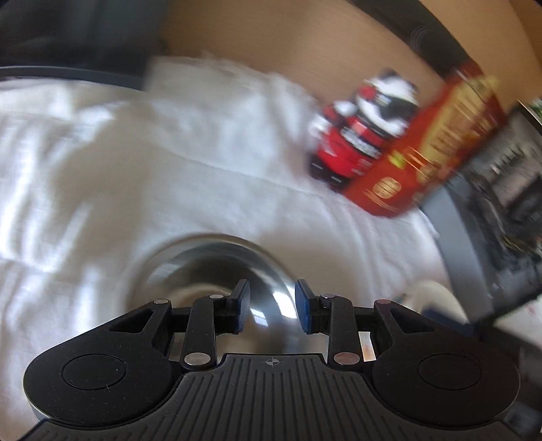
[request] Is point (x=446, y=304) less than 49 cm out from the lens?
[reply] yep
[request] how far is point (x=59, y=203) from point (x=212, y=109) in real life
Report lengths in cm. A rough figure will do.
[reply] 26
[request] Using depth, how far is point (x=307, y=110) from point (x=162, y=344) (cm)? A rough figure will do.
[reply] 44
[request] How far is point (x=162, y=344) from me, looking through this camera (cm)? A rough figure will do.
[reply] 7
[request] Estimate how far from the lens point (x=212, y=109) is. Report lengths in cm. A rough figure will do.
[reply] 36
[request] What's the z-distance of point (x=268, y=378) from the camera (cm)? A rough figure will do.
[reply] 5
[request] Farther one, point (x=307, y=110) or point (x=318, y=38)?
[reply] point (x=307, y=110)
